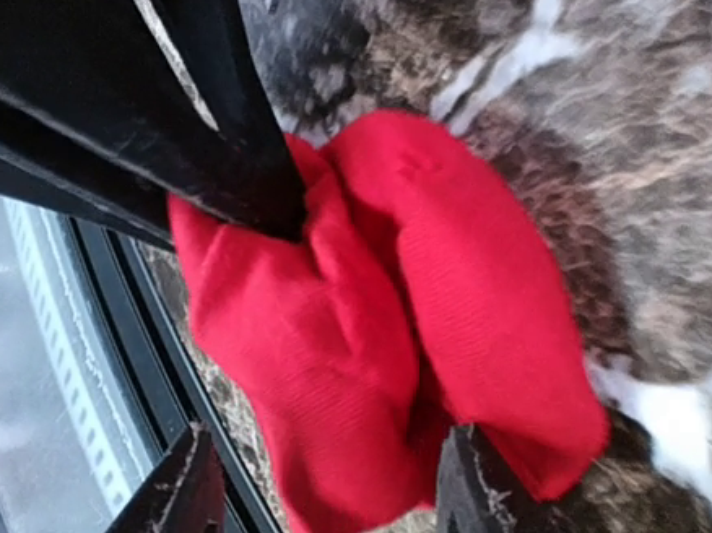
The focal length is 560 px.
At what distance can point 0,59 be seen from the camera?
5.7 cm

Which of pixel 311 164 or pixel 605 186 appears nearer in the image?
pixel 605 186

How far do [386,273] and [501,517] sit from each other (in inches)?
2.00

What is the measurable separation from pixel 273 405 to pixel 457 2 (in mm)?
80

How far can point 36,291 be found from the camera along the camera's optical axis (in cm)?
26.5

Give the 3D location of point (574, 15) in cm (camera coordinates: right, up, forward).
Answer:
(3.7, 4.1, 8.1)

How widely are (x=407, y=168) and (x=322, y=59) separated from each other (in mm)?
44

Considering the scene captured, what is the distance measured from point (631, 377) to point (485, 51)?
0.062 meters

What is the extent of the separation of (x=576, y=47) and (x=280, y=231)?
0.062 metres

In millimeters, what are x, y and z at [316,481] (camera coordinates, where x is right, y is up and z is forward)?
(-7, -37, 92)

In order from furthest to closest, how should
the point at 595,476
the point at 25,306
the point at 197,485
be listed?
the point at 25,306, the point at 595,476, the point at 197,485

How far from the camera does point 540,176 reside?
0.295 ft

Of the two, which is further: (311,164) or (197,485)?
(311,164)

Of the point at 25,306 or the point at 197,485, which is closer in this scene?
the point at 197,485

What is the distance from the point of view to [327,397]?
9.0 cm

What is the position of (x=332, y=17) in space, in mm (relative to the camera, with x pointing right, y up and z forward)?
(-5, 55, 115)

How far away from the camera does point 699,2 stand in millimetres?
67

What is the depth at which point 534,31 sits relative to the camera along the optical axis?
86 mm

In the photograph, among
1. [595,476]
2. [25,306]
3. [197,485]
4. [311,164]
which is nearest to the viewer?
[197,485]

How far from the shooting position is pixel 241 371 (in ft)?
0.313

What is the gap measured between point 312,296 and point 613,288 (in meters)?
0.050

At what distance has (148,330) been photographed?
18.8 cm

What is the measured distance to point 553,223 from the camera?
9.0 centimetres
